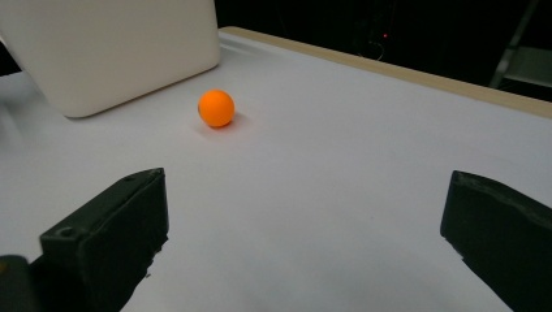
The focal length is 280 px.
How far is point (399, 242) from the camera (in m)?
0.19
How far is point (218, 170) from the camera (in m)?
0.26
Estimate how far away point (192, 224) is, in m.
0.22
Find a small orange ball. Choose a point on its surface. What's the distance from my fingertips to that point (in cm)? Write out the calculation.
Where the fingertips would meet: pixel (297, 172), depth ≈ 11.2 cm
Small orange ball: pixel (215, 107), depth ≈ 29.9 cm
Ahead = object depth − fingertip depth = 29.9 − 11.2 = 18.7 cm
Right of the fingertips ≈ -7.2 cm
Down from the fingertips ≈ -5.8 cm
Total distance = √(ahead² + right² + down²) = √(18.7² + (-7.2)² + (-5.8)²) = 20.9 cm
